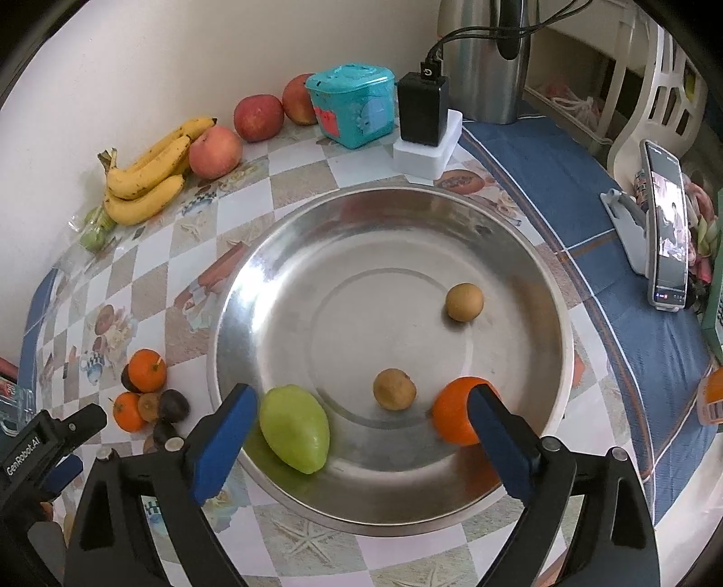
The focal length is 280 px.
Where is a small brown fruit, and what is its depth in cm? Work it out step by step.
Position in the image: (394, 389)
Edge pixels: (372, 390), (416, 390)
Size in pixels = 416 - 372 = 44 px
Real size: about 2.5 cm
Distance from the camera = focal length * real size / size in pixels = 280 * 2.5 / 44 = 15.9 cm
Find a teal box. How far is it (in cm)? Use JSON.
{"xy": [355, 104], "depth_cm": 22.1}
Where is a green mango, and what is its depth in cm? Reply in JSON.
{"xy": [295, 428], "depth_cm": 13.6}
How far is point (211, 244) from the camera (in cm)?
24.4
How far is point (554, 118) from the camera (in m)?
0.283
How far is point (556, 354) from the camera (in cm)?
13.5
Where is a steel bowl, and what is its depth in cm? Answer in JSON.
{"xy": [280, 252], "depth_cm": 20.1}
